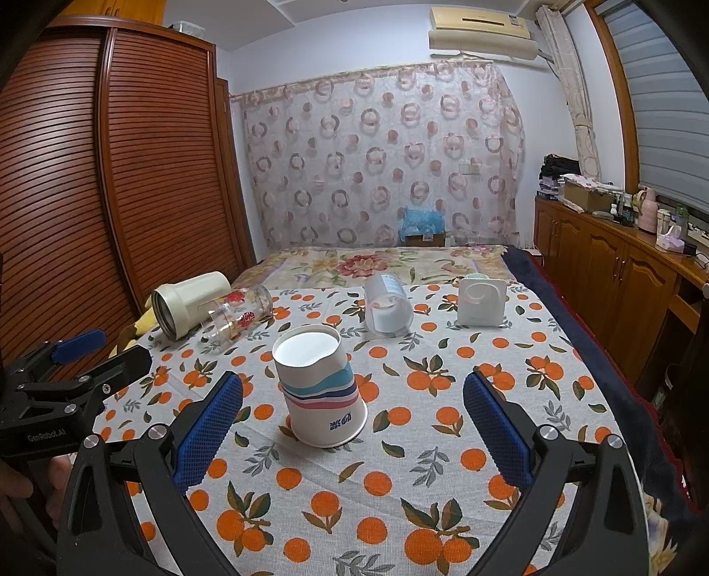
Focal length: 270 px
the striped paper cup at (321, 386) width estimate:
56 mm.
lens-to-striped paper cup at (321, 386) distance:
186 mm.
